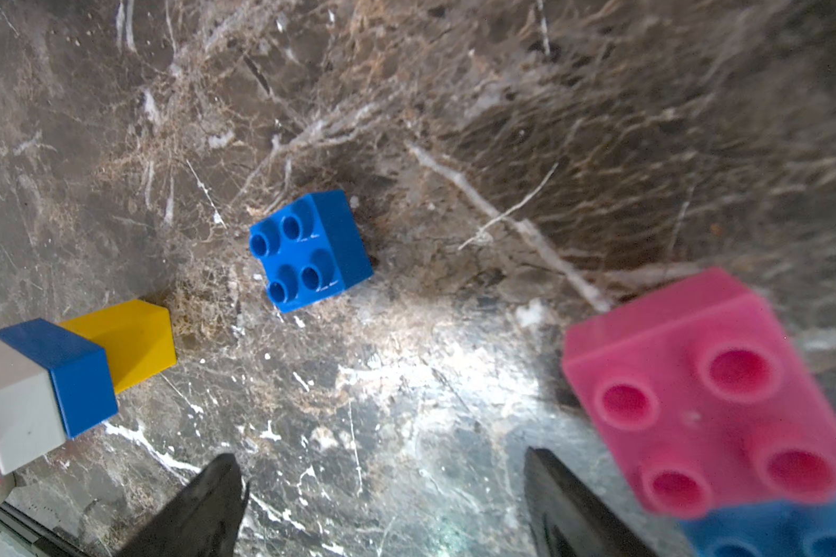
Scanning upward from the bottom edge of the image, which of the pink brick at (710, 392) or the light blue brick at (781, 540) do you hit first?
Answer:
the light blue brick
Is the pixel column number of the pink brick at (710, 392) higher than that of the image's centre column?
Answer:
yes
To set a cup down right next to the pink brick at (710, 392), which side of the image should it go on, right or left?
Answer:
right
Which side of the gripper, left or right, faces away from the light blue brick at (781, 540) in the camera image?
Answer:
left
